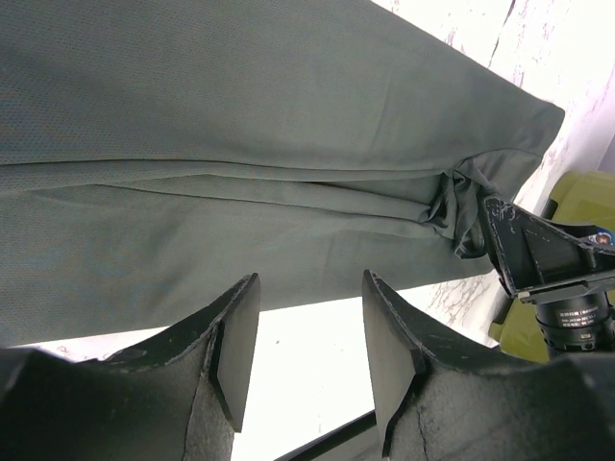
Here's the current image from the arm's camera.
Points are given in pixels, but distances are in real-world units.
What's the straight distance from point [233, 315] over to point [163, 149]? 13.1 cm
Report the depth value at point [195, 45]. 18.6 cm
Say which is more distant from the camera: point [319, 149] or point [63, 218]. point [319, 149]
Please tell me whether point [163, 149] or point [233, 315] is farther from the camera. point [163, 149]
Which is farther away in this picture, point [42, 208] or point [504, 147]? point [504, 147]
